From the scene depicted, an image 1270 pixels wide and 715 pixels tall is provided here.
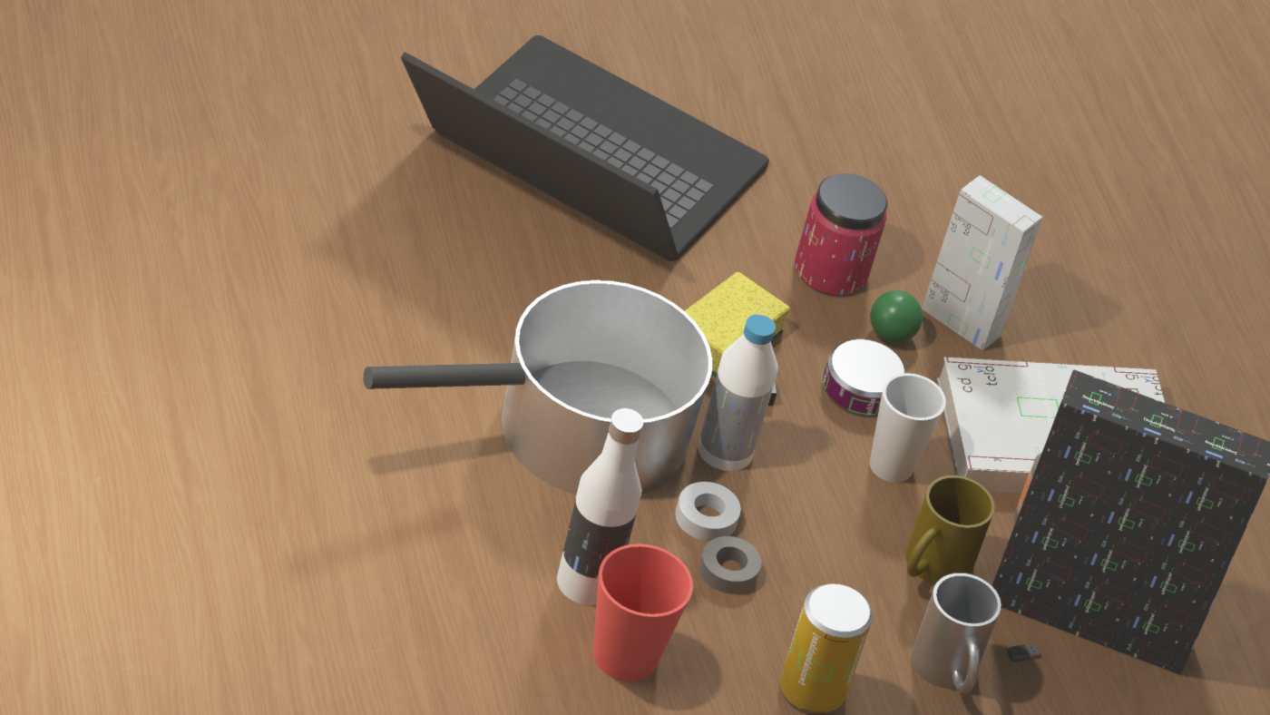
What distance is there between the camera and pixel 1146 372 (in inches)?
144.79

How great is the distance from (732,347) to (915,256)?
43.4 cm

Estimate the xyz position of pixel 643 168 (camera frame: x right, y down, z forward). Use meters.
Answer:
(0.010, -0.210, 3.800)

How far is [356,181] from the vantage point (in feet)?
12.21

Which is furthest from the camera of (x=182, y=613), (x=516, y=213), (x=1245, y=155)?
(x=1245, y=155)

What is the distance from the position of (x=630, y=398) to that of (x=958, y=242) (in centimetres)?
39.8

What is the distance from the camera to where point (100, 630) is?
3.22 metres

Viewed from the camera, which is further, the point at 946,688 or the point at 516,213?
the point at 516,213

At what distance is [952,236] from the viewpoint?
11.981ft

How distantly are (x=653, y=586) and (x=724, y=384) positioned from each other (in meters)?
0.25

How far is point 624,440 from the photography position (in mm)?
3207

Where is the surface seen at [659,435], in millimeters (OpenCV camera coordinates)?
(25, 78, 3404)

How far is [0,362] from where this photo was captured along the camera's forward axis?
3.44 metres

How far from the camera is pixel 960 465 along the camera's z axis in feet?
11.69

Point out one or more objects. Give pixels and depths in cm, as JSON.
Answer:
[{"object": "cup", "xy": [904, 425], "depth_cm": 347.0}]

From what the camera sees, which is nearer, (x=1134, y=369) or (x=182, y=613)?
(x=182, y=613)

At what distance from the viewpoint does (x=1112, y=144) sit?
13.099 feet

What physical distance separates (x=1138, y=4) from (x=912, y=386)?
884mm
